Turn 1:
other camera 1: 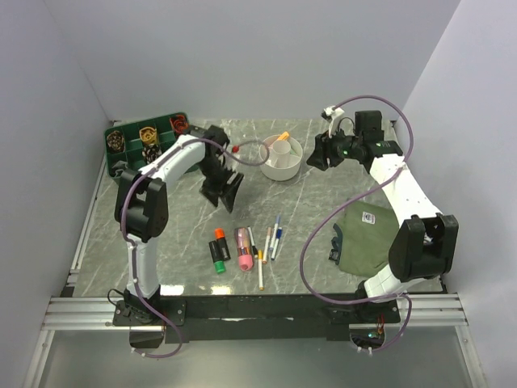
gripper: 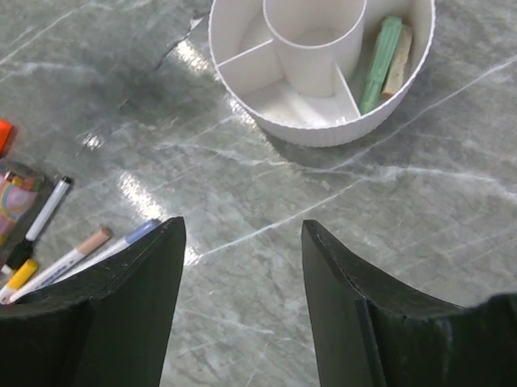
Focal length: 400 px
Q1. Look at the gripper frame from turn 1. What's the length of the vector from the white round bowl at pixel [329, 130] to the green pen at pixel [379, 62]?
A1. 0.074m

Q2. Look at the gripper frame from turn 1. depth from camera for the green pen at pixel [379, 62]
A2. 0.285m

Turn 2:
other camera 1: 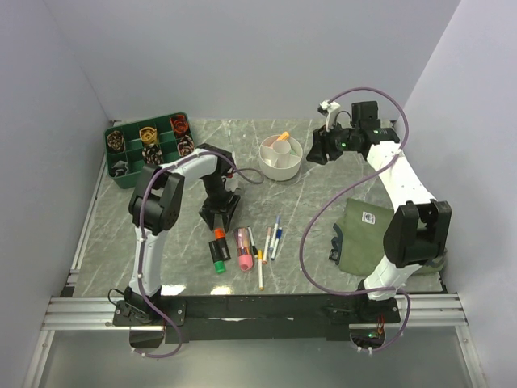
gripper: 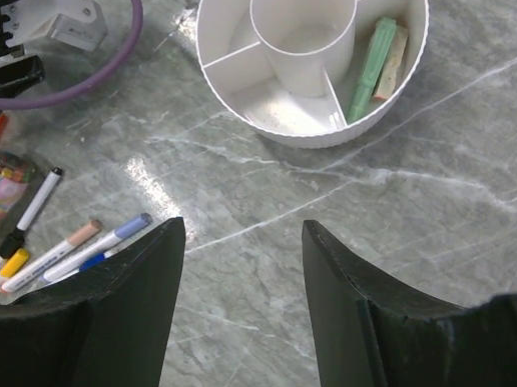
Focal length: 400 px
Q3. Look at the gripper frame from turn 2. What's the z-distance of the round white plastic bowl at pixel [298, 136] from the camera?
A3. 0.248m

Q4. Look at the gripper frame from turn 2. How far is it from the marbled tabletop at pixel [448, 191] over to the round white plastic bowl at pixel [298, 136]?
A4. 0.150m

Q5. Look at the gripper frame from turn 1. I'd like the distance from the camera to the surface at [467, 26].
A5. 0.329m

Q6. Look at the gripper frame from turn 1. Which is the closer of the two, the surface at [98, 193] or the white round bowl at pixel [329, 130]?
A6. the white round bowl at pixel [329, 130]

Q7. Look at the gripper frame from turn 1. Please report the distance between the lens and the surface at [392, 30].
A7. 0.278m

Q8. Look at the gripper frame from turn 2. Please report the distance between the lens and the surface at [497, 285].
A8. 0.310m

